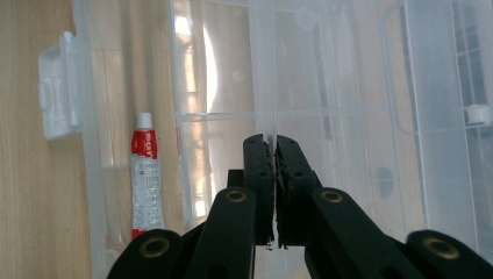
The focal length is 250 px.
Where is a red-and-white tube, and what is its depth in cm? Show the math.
Pixel: (148, 220)
Opposite edges: (131, 176), (159, 175)
Size in the image = sqrt((159 - 131)^2 + (176 - 175)^2) = 28 px
True size ≈ 2.5 cm
Depth = focal length * true size / size in the image = 250 * 2.5 / 28 = 22.3 cm
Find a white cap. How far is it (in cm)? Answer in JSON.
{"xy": [144, 119], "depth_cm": 24.5}
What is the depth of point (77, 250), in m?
0.234
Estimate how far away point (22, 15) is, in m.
0.232
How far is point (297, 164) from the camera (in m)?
0.087
